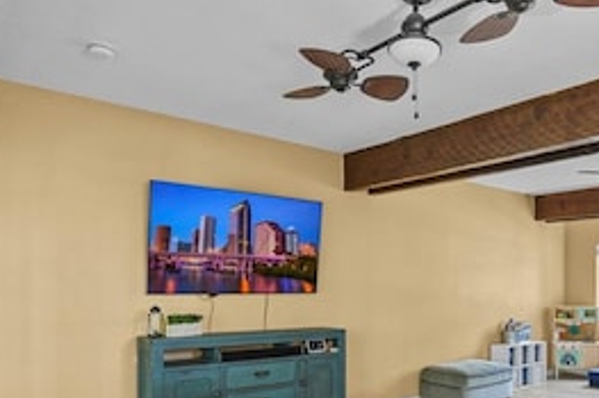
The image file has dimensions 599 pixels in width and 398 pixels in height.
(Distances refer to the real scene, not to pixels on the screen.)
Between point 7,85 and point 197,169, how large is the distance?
4.33 feet

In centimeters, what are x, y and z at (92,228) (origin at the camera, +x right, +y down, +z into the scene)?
(-143, 26, 437)

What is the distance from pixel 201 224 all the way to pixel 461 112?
2.24 metres

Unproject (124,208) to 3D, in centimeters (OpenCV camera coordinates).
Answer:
(-124, 11, 451)

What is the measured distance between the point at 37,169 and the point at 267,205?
1.70 meters

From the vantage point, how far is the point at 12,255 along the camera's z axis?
13.4 feet

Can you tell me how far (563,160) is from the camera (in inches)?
200

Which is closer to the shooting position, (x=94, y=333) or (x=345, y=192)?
(x=94, y=333)

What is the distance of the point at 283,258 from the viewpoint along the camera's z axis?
16.6ft

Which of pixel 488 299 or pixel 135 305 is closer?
pixel 135 305

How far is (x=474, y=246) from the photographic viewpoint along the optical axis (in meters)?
6.75

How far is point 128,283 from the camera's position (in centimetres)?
445

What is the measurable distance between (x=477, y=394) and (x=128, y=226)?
3.76 meters

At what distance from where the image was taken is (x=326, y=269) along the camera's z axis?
5.40m

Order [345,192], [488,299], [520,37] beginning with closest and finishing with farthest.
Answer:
[520,37] < [345,192] < [488,299]

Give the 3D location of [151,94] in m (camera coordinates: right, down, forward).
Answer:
(-0.97, -0.68, 4.30)

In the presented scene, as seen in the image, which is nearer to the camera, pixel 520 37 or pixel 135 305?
pixel 520 37

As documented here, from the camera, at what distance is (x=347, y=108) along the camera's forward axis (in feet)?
14.2

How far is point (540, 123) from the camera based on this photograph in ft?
12.2

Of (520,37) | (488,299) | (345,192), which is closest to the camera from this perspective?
(520,37)

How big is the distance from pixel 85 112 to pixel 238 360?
6.88 ft

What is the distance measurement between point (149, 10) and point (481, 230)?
5.03m

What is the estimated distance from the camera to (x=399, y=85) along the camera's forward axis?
9.78 ft
